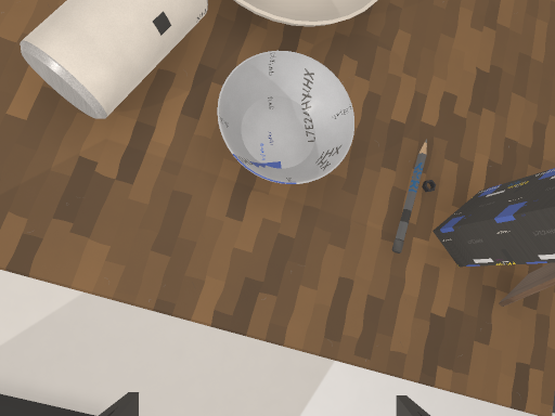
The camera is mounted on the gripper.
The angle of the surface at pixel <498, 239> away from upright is 0 deg.
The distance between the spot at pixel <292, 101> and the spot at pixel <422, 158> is 125 millimeters.
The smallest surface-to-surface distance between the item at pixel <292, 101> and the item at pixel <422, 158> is 78 millimeters.
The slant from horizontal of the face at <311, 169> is 56 deg.
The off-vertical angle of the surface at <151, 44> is 25 deg.
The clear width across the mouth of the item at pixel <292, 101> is 103 millimeters.
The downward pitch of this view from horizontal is 74 deg.
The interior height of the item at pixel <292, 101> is 34 millimeters.
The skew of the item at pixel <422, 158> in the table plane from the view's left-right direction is 71 deg.
